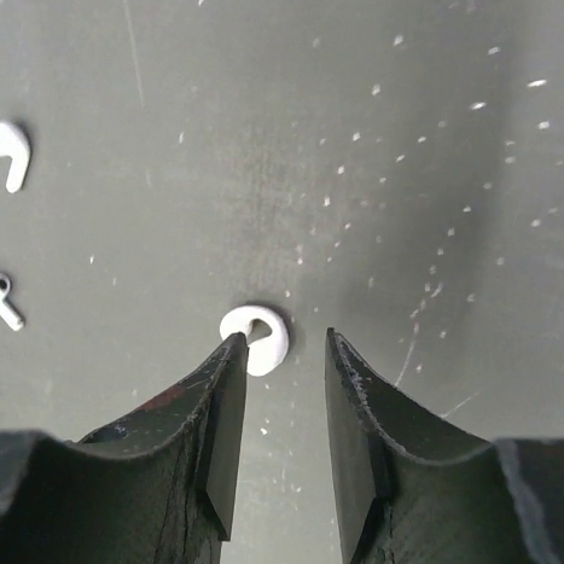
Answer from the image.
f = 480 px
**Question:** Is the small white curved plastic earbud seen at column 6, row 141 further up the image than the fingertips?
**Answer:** Yes

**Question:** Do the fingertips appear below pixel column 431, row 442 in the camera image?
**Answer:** No

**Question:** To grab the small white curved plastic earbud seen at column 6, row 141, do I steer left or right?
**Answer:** Left

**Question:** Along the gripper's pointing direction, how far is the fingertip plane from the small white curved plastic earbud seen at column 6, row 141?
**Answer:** 10.3 centimeters

